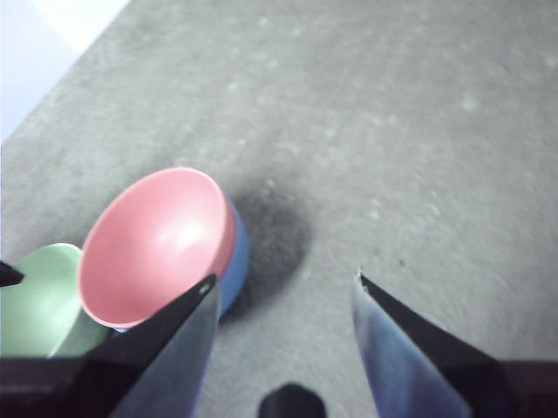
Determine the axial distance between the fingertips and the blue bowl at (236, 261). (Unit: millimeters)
Around 165 mm
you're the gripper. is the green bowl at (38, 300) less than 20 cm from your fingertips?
No
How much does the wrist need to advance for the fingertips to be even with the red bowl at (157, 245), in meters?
Around 0.238 m
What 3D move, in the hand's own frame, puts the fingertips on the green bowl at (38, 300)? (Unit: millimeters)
278 mm to the left, 187 mm down, 263 mm forward
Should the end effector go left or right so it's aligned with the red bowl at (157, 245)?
Left
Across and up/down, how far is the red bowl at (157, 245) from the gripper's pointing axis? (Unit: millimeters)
128 mm to the left, 105 mm down
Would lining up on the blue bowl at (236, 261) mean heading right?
No
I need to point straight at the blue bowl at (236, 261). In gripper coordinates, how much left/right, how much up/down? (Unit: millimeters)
39 mm to the left, 83 mm down
